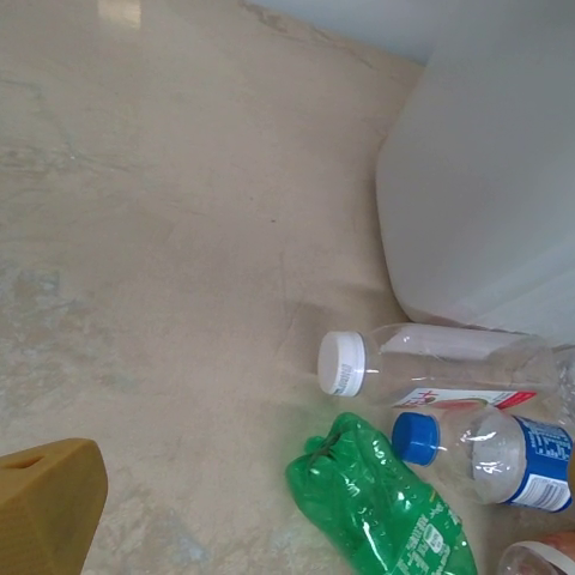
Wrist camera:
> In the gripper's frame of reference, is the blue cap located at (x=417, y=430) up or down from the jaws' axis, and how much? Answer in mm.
down by 133 mm
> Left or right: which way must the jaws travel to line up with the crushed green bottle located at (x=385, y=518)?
right
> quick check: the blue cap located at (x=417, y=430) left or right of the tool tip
right
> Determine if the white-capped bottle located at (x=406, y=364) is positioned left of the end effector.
no
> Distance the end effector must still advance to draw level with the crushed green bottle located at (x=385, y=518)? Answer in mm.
105 mm
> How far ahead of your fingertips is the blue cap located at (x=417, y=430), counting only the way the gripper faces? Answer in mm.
148 mm
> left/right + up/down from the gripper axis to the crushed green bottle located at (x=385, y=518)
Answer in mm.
right by 30 mm, then down by 157 mm
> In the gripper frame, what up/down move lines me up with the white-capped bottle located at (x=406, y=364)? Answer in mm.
down by 96 mm
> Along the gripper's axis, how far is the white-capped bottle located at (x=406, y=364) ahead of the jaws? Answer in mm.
164 mm
